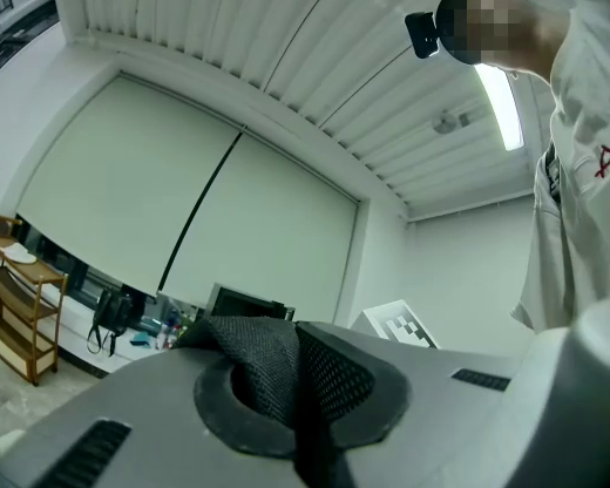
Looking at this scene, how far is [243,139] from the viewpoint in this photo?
160.4cm

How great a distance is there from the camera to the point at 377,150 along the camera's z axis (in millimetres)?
1849

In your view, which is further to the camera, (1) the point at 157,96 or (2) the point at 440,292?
(2) the point at 440,292

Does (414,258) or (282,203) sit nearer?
(282,203)

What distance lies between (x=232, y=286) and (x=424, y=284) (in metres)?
2.368

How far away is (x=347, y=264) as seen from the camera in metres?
2.113

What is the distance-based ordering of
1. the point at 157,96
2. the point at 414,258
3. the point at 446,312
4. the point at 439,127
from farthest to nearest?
the point at 414,258 → the point at 446,312 → the point at 157,96 → the point at 439,127

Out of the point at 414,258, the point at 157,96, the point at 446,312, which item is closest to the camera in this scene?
the point at 157,96

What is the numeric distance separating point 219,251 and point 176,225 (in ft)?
1.363

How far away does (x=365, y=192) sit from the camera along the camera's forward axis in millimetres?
2186

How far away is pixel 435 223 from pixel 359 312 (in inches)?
70.24

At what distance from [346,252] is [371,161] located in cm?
119.2

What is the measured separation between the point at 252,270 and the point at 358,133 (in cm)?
180.3

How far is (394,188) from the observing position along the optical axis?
7.718 feet

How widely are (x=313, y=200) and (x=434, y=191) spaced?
174.6cm

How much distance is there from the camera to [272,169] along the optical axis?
174.3 cm

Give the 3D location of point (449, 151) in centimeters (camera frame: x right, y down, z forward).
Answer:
(159.5, -97.7, 149.5)

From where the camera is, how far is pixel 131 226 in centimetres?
102.3

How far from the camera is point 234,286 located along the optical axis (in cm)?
141.9

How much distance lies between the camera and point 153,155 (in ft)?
3.699

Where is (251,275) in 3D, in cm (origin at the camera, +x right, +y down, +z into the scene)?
(-46.7, 27.7, 151.2)

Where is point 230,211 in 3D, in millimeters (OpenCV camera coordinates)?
(-656, -282, 1470)

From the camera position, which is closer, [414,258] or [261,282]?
[261,282]
